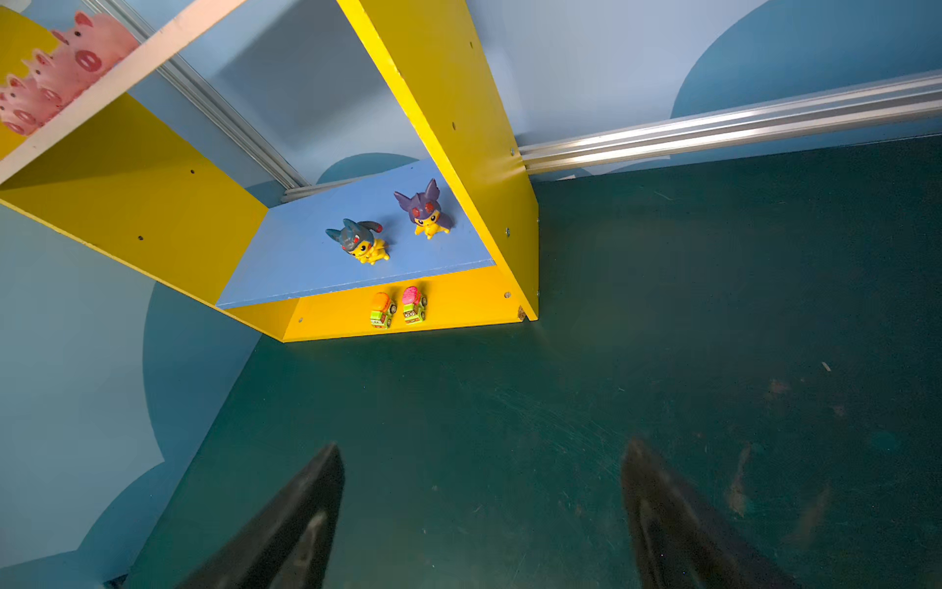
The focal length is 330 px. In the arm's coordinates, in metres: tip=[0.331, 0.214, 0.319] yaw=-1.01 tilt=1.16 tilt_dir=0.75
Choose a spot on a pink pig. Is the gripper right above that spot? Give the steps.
Pink pig: pixel (99, 41)
Where the gripper would land: (601, 525)
Gap right in the image ≈ -0.282 m
Gap up in the image ≈ 0.287 m
Image right, in the arm's axes = (cos(yaw), sin(yaw)) = (cos(-1.01), sin(-1.01)) = (0.532, -0.847)
Image up, in the arm's axes = (-sin(yaw), cos(yaw)) = (0.847, 0.532)
Move = gap right × image right + gap up × image up = -0.282 × (0.532, -0.847) + 0.287 × (0.847, 0.532) = (0.093, 0.392) m
Goal = tip + move = (0.331, 0.214) + (0.093, 0.392) = (0.424, 0.606) m
Length of the move = √(0.093² + 0.392²) = 0.403 m
Lined up (within 0.02 m)? 0.403 ≥ 0.02, so no
